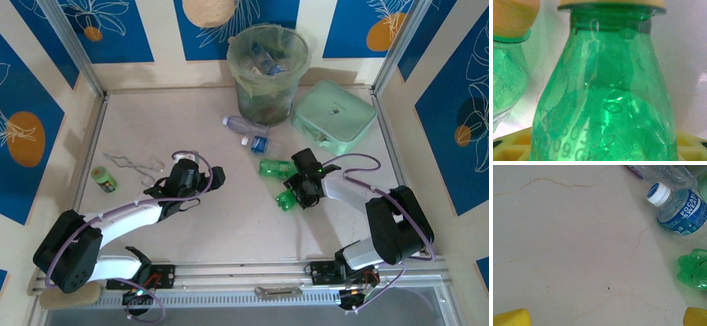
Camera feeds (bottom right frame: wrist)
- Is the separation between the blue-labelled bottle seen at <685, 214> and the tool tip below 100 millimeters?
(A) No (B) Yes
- (A) No
